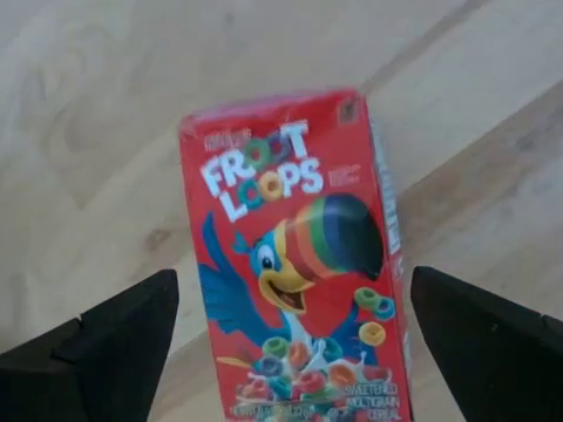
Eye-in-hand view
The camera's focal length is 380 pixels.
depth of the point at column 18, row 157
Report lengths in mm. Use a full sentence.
The picture puts the point at column 18, row 157 at a depth of 223 millimeters.

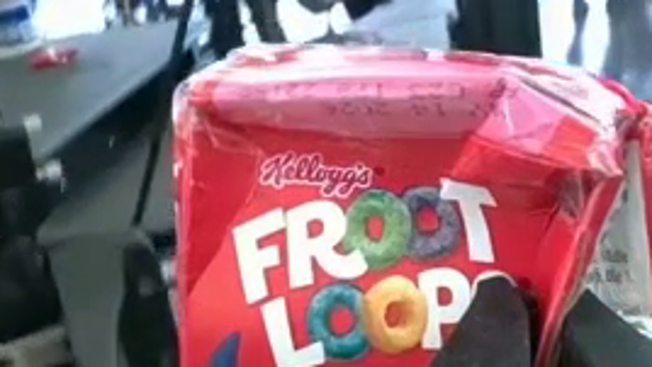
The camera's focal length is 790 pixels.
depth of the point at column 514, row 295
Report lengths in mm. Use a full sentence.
The picture puts the point at column 514, row 295 at a depth of 99 millimeters.

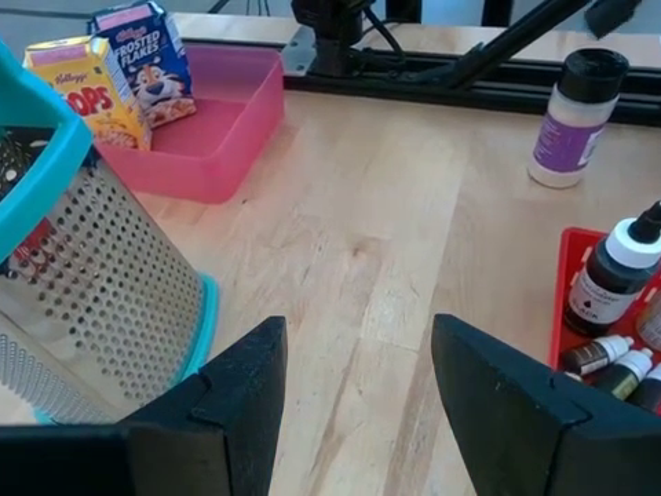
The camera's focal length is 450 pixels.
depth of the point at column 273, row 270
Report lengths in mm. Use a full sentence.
The picture puts the point at column 273, row 270 at a depth of 388 millimeters.

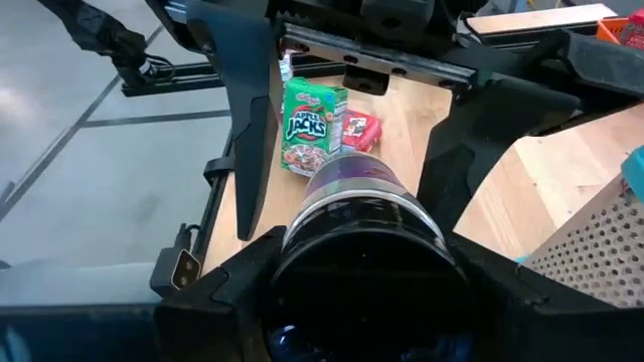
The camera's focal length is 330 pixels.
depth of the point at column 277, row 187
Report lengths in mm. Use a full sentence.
The picture puts the point at column 277, row 187 at a depth of 464 millimeters.

